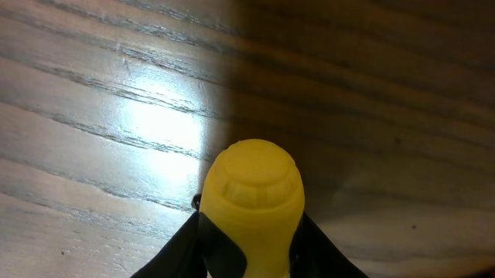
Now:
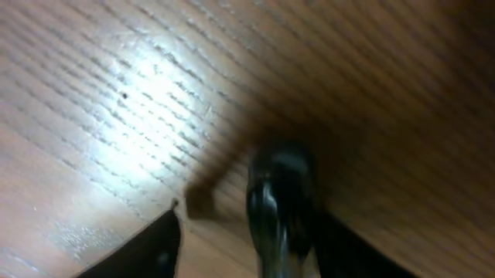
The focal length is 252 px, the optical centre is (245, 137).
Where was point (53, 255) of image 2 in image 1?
out of view
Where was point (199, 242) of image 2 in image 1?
out of view
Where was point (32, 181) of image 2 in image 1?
out of view
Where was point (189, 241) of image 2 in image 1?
out of view
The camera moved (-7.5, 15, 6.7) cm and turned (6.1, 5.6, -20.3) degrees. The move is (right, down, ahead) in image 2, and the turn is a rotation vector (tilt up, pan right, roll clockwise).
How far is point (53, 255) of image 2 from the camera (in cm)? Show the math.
Match in image 1: out of view, so can't triangulate
Depth ~ 12.7 cm
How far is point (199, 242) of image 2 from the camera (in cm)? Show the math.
Match in image 1: out of view, so can't triangulate
Depth ~ 10.9 cm
